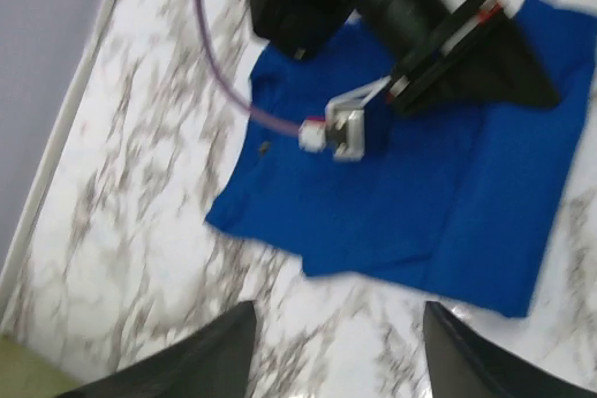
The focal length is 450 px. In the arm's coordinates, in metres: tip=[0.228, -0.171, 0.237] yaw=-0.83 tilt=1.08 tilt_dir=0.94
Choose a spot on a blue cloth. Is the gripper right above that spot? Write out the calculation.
Blue cloth: at (444, 211)
Spot straight below the gripper: (448, 322)
Offset right in the image ≈ 0.001 m
Offset up in the image ≈ 0.089 m
Image right, in the arm's axes = (cos(yaw), sin(yaw)) = (cos(-0.83), sin(-0.83)) = (0.675, -0.738)
Image up, in the arm's axes = (-sin(yaw), cos(yaw)) = (0.738, 0.675)
Move = offset right * image right + offset up * image up = 0.001 * (0.675, -0.738) + 0.089 * (0.738, 0.675) = (0.066, 0.059) m
New position = tip + move = (0.228, -0.171) + (0.066, 0.059) = (0.294, -0.112) m
Distance to move = sqrt(0.066^2 + 0.059^2) = 0.089 m
Lined up (within 0.02 m)? 0.089 >= 0.02, so no
